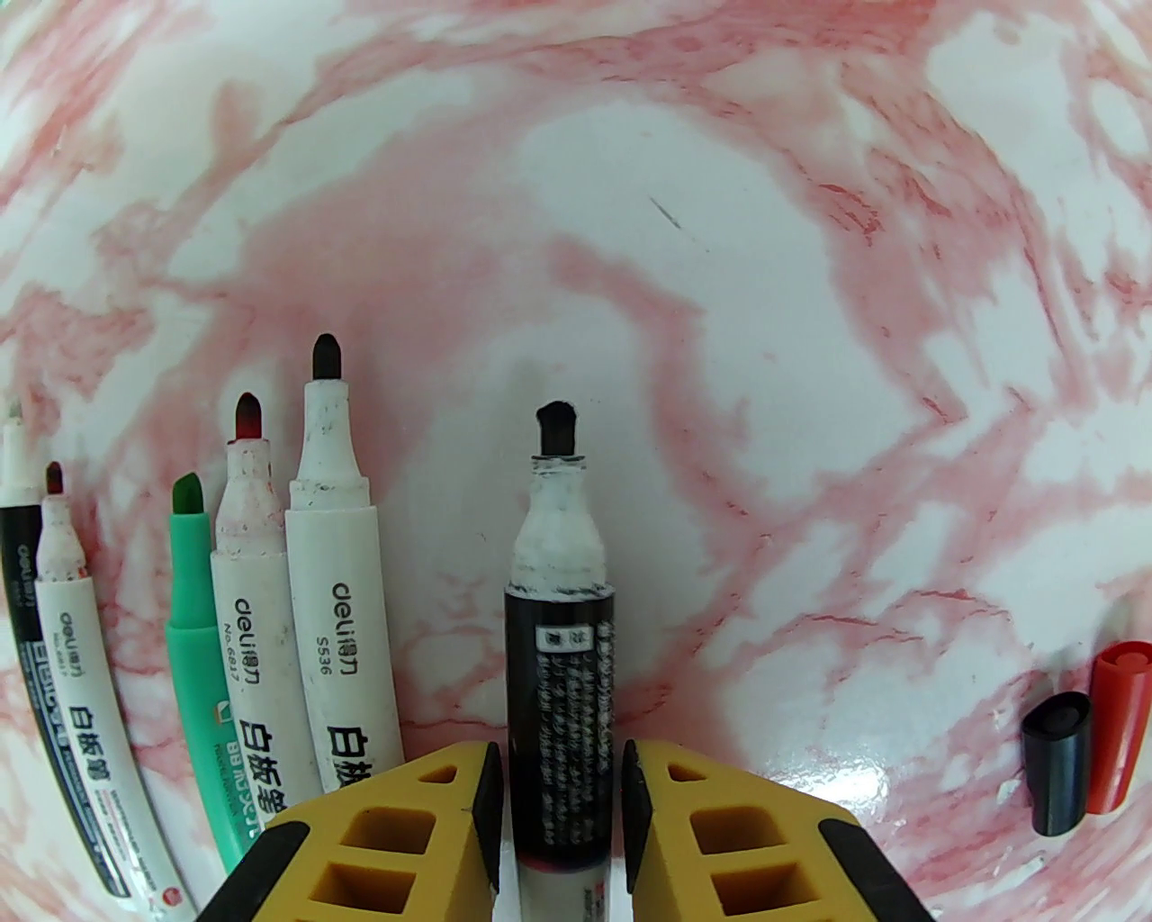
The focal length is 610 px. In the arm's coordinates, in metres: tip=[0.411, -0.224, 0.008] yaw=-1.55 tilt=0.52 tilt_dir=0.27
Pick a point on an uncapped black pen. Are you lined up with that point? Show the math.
Uncapped black pen: at (559, 667)
Where the gripper would land: (527, 744)
Offset right in the picture ≈ 0.006 m
Offset up in the picture ≈ 0.019 m
Picture right, in the arm's axes = (cos(yaw), sin(yaw)) = (cos(-1.55), sin(-1.55)) = (0.021, -1.000)
Picture up, in the arm's axes = (-sin(yaw), cos(yaw)) = (1.000, 0.021)
Move = offset right · picture right + offset up · picture up = 0.006 · (0.021, -1.000) + 0.019 · (1.000, 0.021) = (0.019, -0.006) m
Goal = tip + move = (0.411, -0.224) + (0.019, -0.006) = (0.430, -0.230) m
Distance to move = √(0.019² + (-0.006)²) = 0.01992 m
Lined up (within 0.02 m)? 0.01992 < 0.02, so yes
